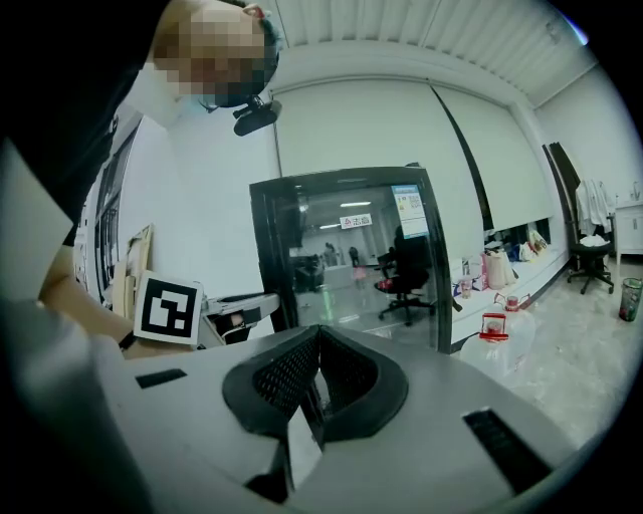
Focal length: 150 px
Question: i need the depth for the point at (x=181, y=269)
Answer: ~38.9 inches

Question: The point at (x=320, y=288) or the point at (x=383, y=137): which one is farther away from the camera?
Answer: The point at (x=383, y=137)

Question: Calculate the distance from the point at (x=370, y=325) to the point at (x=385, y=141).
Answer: ~57.6 inches

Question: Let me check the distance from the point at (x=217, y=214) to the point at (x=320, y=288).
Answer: ~43.4 inches

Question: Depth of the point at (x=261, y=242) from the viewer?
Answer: ~10.3 inches

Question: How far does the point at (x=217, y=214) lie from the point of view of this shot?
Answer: ~38.5 inches

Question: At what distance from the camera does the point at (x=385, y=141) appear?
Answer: ~42.9 inches

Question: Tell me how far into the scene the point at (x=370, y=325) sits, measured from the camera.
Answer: ~11.3 inches

